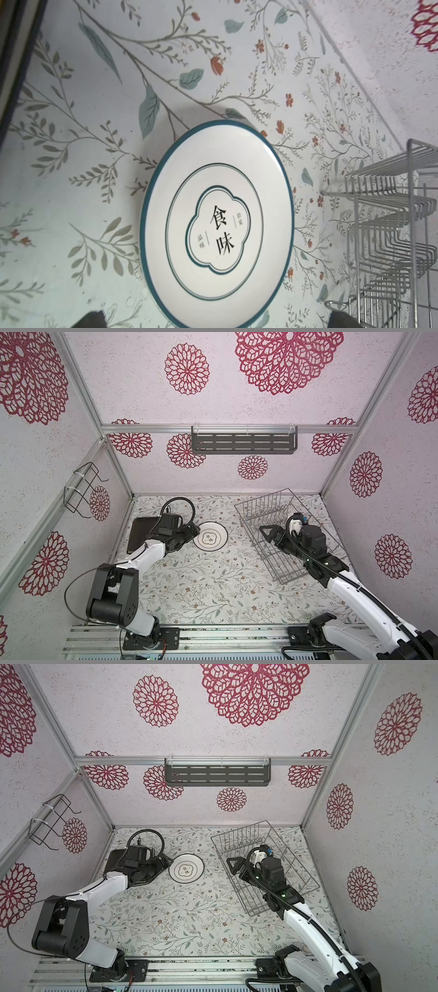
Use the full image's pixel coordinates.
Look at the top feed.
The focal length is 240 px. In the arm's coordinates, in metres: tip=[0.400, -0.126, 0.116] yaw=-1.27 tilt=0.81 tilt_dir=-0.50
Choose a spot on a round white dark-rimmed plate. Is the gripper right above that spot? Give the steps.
Round white dark-rimmed plate: at (216, 228)
Spot straight below the gripper: (127, 270)
Error right in the image ~ 0.082 m
Error up in the image ~ 0.025 m
Image right, in the arm's axes = (cos(yaw), sin(yaw)) = (cos(-1.27), sin(-1.27)) = (0.296, -0.955)
Image up, in the arm's axes = (-sin(yaw), cos(yaw)) = (0.955, 0.296)
Move = error right * image right + error up * image up = 0.082 * (0.296, -0.955) + 0.025 * (0.955, 0.296) = (0.048, -0.071) m
Target = tip + move = (0.400, -0.126) + (0.048, -0.071) = (0.448, -0.197) m
Length of the move = sqrt(0.048**2 + (-0.071)**2) = 0.086 m
Lined up (within 0.02 m)? 0.086 >= 0.02, so no
